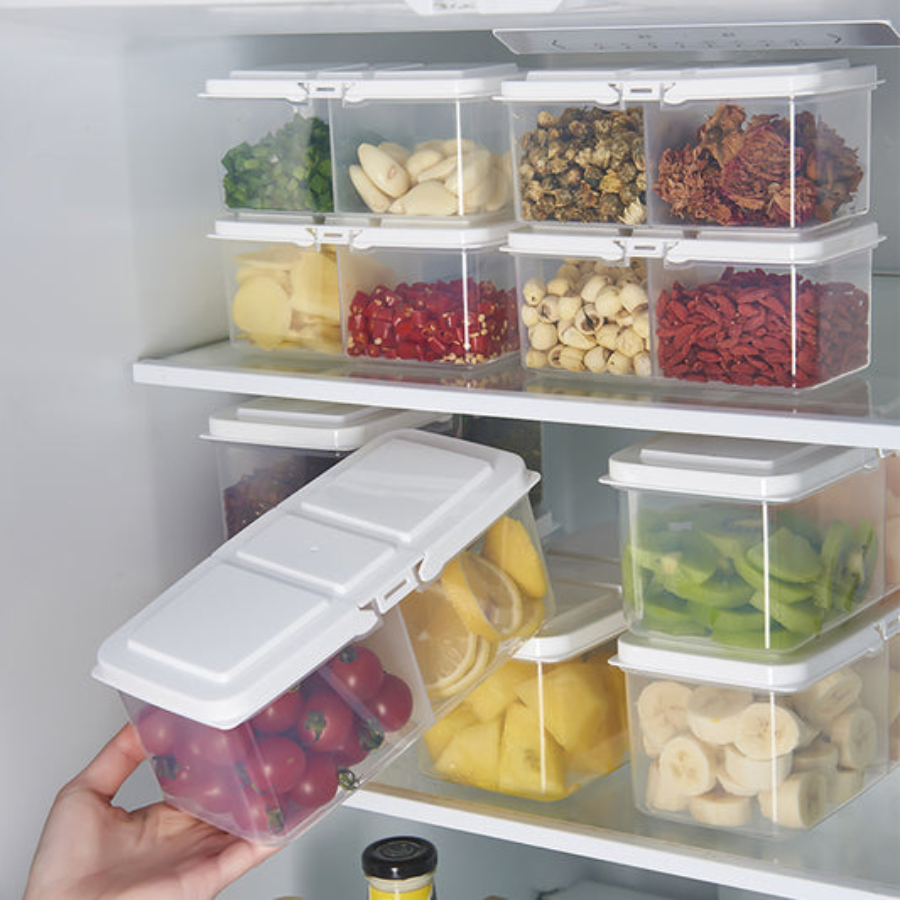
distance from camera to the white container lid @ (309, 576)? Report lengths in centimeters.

Roughly 89.4 cm from the viewpoint.

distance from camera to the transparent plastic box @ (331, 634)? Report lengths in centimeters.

Roughly 86.6 cm from the viewpoint.

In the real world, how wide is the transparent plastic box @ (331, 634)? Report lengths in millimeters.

It's about 114 mm across.

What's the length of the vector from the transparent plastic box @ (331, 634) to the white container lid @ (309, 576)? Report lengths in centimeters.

It comes to 3.7 cm.

